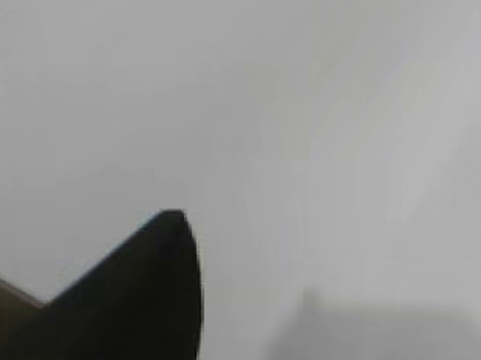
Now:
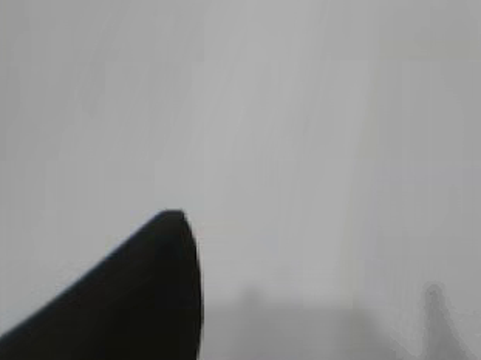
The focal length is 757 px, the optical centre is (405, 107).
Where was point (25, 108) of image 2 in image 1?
[285, 52]
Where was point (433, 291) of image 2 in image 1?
out of view
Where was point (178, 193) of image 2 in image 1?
[391, 173]
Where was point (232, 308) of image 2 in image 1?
[409, 299]
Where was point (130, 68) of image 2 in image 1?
[382, 44]
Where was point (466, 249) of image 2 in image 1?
out of view
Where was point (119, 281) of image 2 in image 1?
on the gripper
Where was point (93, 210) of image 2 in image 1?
[314, 162]
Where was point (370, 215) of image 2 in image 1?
out of view
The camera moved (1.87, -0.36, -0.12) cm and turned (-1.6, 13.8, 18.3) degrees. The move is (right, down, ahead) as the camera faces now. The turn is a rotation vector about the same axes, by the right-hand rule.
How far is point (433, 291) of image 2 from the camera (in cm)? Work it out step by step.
Match in image 1: out of view, so can't triangulate
Depth ≈ 28.2 cm
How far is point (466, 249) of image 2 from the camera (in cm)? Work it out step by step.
Match in image 1: out of view, so can't triangulate
Depth ≈ 29.3 cm
